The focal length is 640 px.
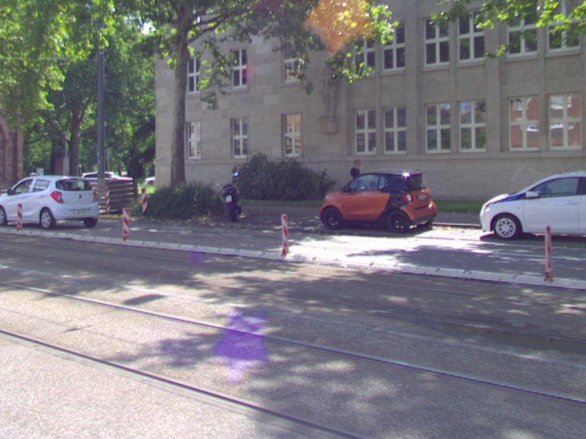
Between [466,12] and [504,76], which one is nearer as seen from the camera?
[466,12]

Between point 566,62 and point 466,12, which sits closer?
point 466,12

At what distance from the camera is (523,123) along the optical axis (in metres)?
25.0

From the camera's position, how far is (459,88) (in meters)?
26.1

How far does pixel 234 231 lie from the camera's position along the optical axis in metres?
17.8

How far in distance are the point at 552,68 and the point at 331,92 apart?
891cm

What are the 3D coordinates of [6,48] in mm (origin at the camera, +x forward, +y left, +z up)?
(32597, 15481, 8971)

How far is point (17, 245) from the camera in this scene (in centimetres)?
1331

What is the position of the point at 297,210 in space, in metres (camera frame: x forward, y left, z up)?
(23.75, -0.10, 0.34)

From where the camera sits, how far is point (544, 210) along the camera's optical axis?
1437cm

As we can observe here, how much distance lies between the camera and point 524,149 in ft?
82.3

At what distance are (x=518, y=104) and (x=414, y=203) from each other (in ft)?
45.2

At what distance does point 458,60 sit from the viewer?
86.0ft

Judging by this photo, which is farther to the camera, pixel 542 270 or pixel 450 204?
pixel 450 204

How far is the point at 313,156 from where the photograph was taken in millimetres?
29891

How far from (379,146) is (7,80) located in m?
20.1

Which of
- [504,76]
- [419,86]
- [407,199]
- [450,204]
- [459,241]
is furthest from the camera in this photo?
[419,86]

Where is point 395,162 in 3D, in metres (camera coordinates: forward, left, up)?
(27.50, -4.23, 2.39)

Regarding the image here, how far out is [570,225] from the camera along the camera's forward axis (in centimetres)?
1414

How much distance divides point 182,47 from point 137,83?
142ft

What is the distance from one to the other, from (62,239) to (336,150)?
55.5ft

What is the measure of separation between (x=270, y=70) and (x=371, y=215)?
16114 mm

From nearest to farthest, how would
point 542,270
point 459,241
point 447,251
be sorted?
1. point 542,270
2. point 447,251
3. point 459,241
